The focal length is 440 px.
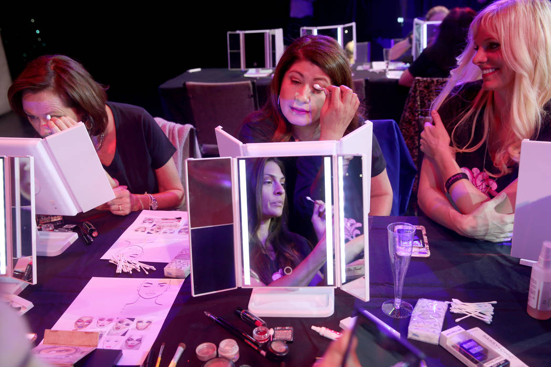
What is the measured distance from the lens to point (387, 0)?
6750 millimetres

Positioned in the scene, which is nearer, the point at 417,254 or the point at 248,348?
the point at 248,348

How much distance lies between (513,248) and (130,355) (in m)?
1.10

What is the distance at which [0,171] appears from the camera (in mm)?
1218

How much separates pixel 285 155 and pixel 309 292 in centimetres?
38

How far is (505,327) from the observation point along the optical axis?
106 cm

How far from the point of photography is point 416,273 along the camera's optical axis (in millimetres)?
1297

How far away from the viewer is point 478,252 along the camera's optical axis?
1.39m

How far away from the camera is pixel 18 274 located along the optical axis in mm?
1218

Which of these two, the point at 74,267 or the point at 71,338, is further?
the point at 74,267

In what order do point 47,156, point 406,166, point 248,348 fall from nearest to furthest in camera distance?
point 248,348 → point 47,156 → point 406,166

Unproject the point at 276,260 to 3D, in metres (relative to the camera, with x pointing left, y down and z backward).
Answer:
(0.00, 0.21, -1.17)

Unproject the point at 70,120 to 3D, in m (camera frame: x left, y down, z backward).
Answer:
(0.74, -0.23, -1.60)

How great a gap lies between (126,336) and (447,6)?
749 centimetres

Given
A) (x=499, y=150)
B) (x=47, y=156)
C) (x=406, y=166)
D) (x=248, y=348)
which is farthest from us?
(x=406, y=166)

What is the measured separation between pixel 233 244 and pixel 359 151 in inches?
18.1

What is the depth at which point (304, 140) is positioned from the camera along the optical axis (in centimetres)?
177

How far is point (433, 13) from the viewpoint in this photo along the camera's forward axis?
5.10 m

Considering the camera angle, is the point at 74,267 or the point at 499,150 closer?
the point at 74,267

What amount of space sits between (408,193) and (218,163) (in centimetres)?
140

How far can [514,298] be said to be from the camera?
1.18 metres

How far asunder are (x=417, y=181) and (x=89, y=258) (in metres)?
1.89

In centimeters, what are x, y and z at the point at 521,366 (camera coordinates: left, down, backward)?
(-52, 39, -94)
